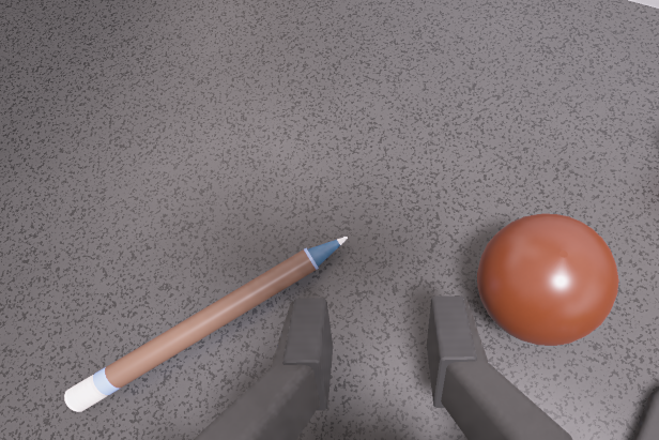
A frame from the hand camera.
Please report the left/right offset of the pen at (197,327) from the gripper. I need it in m. -> 0.067 m left
left or right of the jaws: the ball at (548,279) -> Right
Is pixel (120,253) on the left or right of the gripper as seen in the photo? -> Left
Give the along-axis distance from the fingertip plane to the pen at (197,327). I need it in m. -> 0.014 m
How far forward must the end effector still travel before its fingertips draw level with pixel (517,340) in m? -> 0.006 m
How far forward of the tool tip is pixel (658,41), along the tool axis in m? -> 0.126 m
how far forward must the claw go to be level with pixel (120,253)
I need it in m. -> 0.052 m
